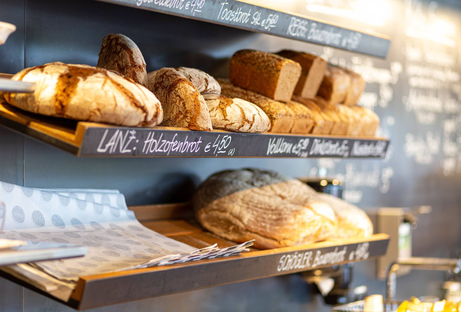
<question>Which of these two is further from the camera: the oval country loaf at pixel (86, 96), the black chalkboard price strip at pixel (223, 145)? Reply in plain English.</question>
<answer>It's the black chalkboard price strip.</answer>
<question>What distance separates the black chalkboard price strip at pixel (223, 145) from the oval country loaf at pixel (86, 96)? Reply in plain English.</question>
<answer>Straight line: 0.36 meters.</answer>
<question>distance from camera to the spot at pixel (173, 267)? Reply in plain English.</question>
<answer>It's roughly 1.45 meters from the lens.</answer>
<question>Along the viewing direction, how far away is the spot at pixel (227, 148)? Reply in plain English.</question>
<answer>The spot at pixel (227, 148) sits about 1.56 meters away.</answer>
